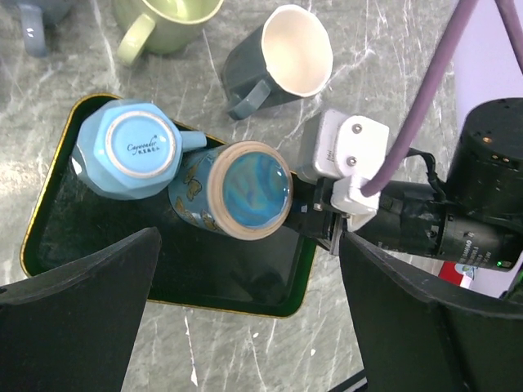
Taking max over x of the image's centre point and the light blue mug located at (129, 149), which would be picked, the object or the centre?
A: the centre
B: the object
Answer:
A
In a list sorted by decreasing x-coordinate, would an object exactly at the image centre come before or after the light blue mug?
A: before
B: after
Answer:
A
